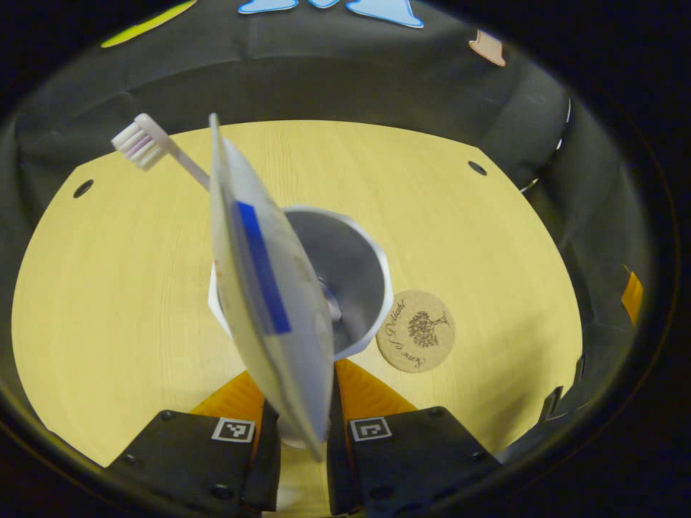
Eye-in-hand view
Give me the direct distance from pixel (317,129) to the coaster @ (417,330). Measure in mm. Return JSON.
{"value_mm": 423}
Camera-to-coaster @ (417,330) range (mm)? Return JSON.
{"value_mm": 227}
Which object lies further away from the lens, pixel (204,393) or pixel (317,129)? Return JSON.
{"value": "pixel (317,129)"}
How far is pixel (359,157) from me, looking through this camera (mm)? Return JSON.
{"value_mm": 356}
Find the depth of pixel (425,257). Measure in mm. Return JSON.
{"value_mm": 277}
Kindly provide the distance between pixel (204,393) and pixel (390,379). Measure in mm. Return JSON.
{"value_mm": 176}
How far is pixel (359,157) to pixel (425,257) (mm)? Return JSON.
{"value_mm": 219}
